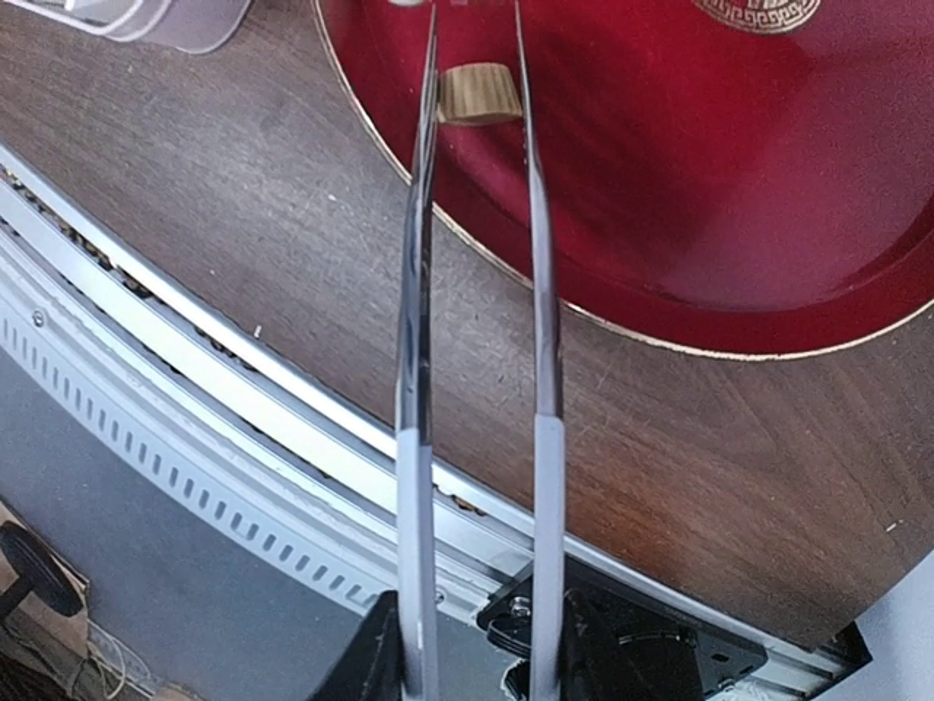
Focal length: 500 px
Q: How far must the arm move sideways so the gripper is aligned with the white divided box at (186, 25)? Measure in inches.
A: It comes to 4.0 inches left.
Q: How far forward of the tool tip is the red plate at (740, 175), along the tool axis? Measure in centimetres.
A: Looks like 10.3 centimetres.
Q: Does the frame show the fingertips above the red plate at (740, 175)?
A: No.
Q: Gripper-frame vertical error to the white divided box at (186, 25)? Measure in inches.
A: In the end effector's frame, the vertical correction needed to align with the white divided box at (186, 25) is 5.4 inches up.
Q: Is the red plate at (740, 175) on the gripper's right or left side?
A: Easy: right.
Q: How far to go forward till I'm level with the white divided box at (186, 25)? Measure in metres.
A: The white divided box at (186, 25) is 0.097 metres ahead.
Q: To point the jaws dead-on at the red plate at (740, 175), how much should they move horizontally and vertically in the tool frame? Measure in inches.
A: The sideways and vertical offset from the gripper's axis to the red plate at (740, 175) is 3.7 inches right and 3.2 inches up.
